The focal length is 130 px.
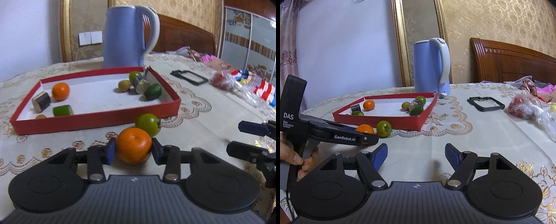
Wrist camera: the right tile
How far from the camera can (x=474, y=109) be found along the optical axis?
1.137 feet

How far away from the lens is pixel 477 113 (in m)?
0.320

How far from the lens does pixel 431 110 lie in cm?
38.1

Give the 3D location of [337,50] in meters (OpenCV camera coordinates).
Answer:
(-0.778, -0.631, 0.982)

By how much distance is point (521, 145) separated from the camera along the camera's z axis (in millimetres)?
171

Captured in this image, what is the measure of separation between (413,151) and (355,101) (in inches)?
15.01

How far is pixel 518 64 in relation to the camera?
0.934 m

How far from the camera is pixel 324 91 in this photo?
1.115m

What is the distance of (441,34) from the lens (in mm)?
903

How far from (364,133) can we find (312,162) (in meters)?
0.112

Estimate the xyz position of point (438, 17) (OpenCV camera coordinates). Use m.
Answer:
(0.185, -0.814, 0.843)

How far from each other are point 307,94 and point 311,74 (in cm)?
25.9

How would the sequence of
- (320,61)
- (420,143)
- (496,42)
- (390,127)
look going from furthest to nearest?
(320,61) → (496,42) → (390,127) → (420,143)

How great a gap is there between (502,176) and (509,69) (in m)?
1.313

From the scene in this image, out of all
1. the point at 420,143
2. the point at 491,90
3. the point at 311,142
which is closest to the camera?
the point at 311,142

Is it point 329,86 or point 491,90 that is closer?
point 491,90

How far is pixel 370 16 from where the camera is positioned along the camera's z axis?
887 millimetres

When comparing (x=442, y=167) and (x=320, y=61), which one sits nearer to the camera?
(x=442, y=167)

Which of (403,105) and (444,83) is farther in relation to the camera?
(444,83)

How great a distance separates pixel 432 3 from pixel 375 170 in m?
1.231

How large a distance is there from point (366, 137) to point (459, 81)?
106.4 cm

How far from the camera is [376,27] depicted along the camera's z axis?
936 millimetres

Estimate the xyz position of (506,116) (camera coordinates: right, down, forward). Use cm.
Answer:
(24.1, 0.4, 28.3)
